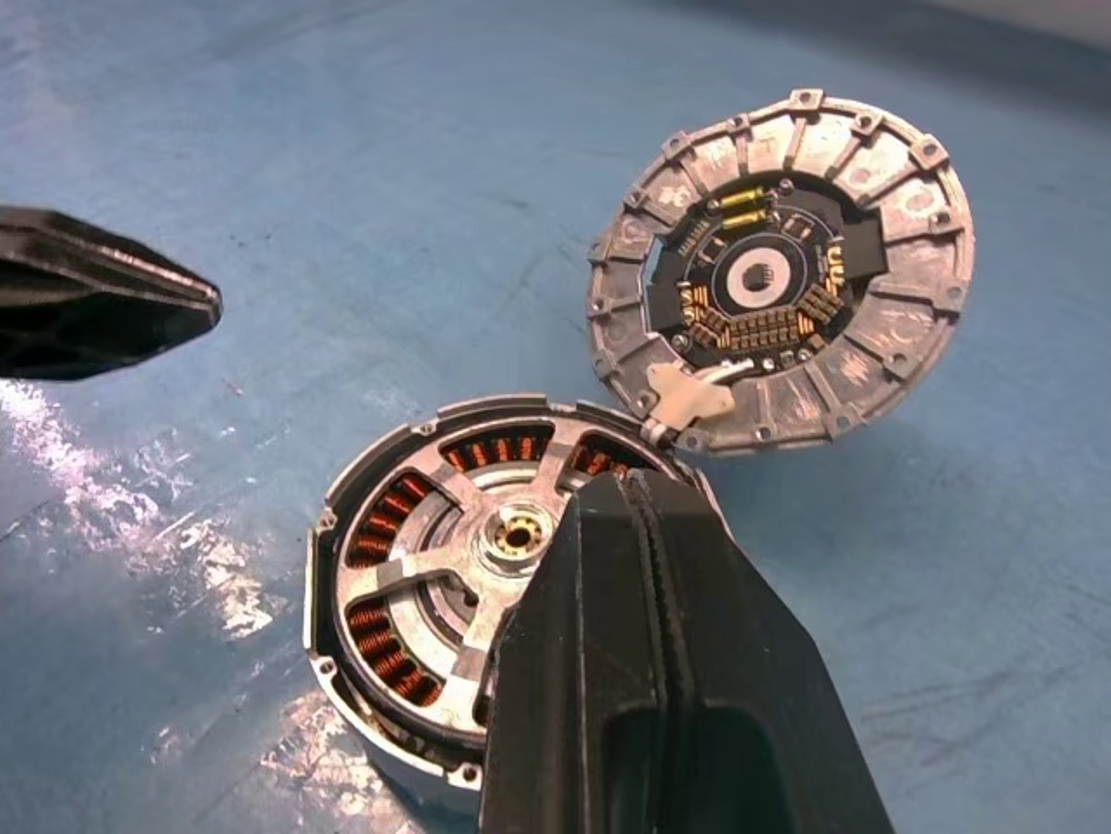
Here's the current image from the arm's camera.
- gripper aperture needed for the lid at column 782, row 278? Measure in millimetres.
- Something like 94mm.
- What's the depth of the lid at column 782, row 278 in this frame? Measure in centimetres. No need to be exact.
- 17cm, roughly.
